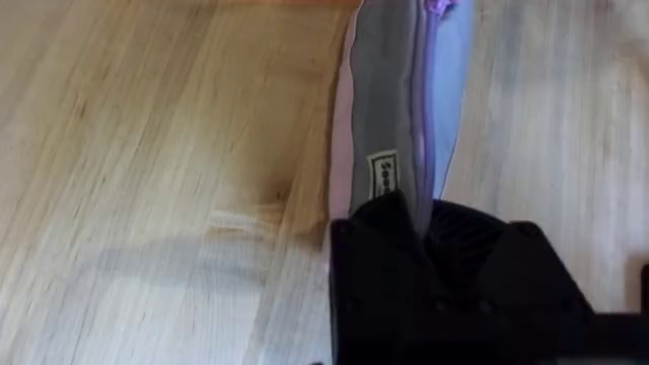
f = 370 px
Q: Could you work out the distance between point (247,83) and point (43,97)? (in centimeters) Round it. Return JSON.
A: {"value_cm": 13}
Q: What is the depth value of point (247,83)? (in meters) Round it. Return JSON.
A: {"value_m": 0.27}
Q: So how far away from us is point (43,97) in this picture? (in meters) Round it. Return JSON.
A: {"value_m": 0.25}
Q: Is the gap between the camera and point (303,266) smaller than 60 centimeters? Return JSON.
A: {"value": true}
